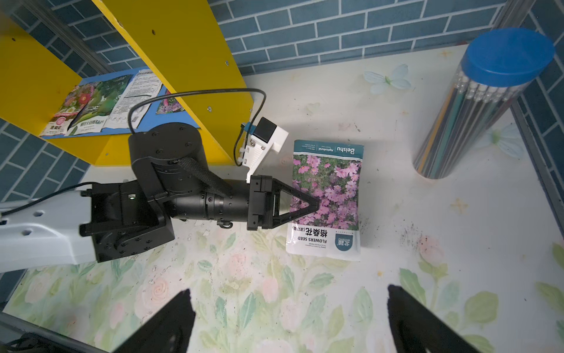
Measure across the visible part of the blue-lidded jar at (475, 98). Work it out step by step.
Actual span ≈ 6.9 cm
Opposite edges: (453, 78), (498, 118)
Span in the image = √((498 − 453)² + (118 − 78)²) = 60 px
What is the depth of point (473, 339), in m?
0.266
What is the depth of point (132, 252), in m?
0.223
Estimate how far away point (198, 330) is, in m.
0.356
